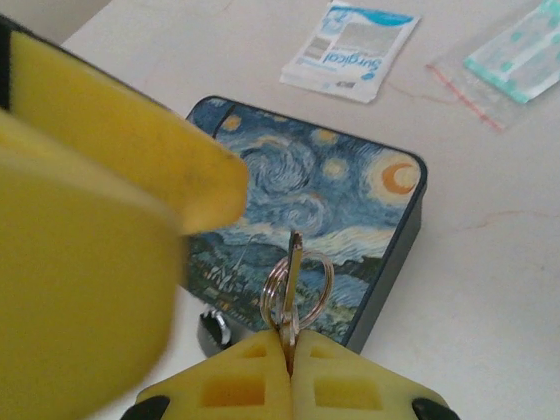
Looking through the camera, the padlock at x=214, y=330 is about 257 mm away.
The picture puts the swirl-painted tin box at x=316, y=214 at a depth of 223 mm.
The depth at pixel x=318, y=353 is 81 mm.
